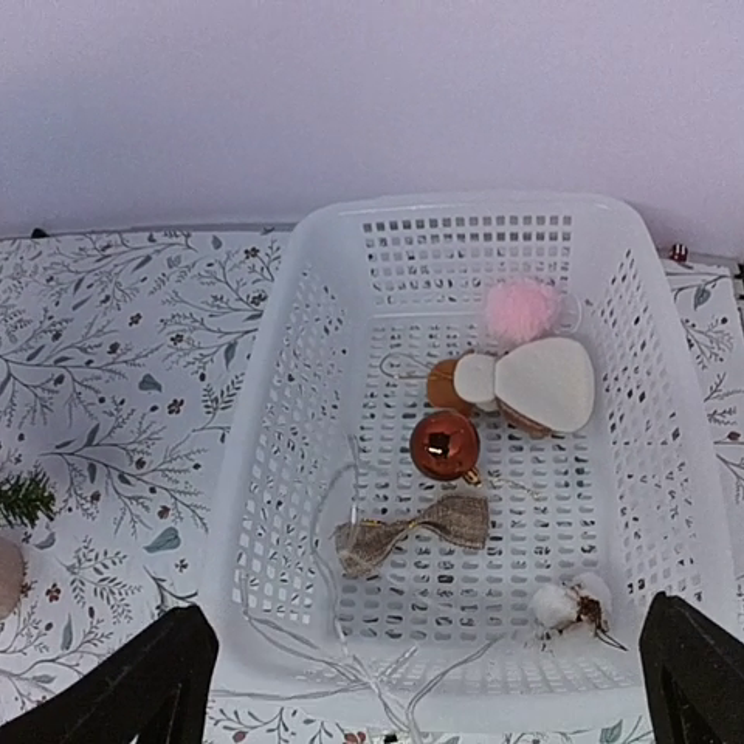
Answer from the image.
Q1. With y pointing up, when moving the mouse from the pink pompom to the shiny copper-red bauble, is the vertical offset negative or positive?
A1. negative

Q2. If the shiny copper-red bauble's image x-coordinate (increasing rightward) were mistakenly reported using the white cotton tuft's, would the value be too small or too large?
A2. too large

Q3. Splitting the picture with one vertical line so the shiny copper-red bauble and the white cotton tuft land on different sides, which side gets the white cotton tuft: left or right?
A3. right

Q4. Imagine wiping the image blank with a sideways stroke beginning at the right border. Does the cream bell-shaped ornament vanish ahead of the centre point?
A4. yes

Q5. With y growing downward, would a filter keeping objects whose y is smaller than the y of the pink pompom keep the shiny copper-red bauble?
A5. no

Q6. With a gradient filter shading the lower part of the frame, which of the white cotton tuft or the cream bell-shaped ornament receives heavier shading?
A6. the white cotton tuft

